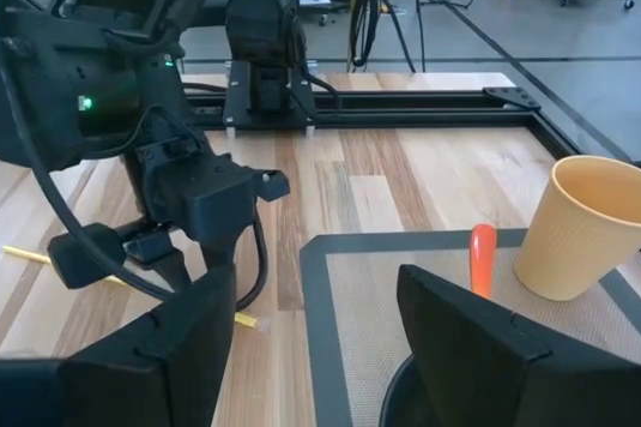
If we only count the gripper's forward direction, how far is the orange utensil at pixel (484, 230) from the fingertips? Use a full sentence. Looking down the gripper's axis, the fingertips are behind the orange utensil at pixel (484, 230) by 13 cm.
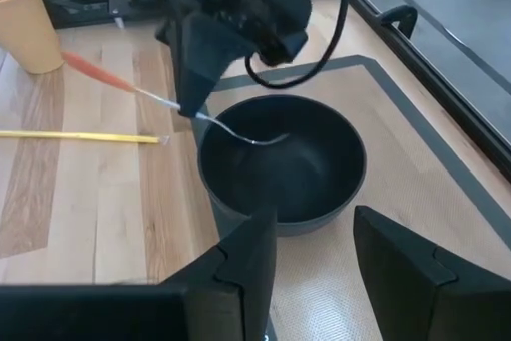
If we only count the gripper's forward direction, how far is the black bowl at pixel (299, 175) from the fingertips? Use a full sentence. Looking down the gripper's axis, the fingertips are behind the black bowl at pixel (299, 175) by 22 cm.
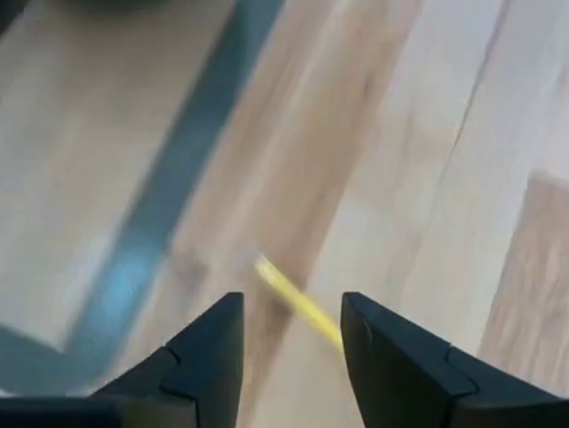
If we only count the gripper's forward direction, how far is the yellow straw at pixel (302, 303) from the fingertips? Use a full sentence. Looking down the gripper's axis, the fingertips are behind the yellow straw at pixel (302, 303) by 8 cm.
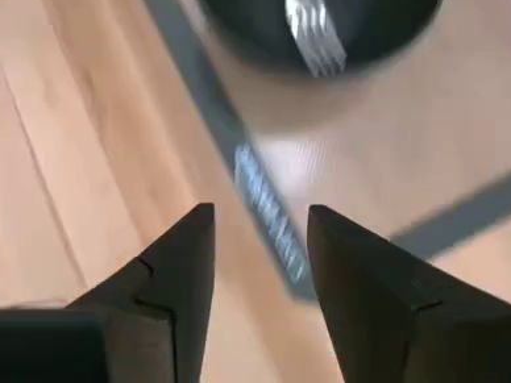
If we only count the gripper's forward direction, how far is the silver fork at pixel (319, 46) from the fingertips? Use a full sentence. Looking down the gripper's axis, the fingertips are behind the silver fork at pixel (319, 46) by 20 cm.
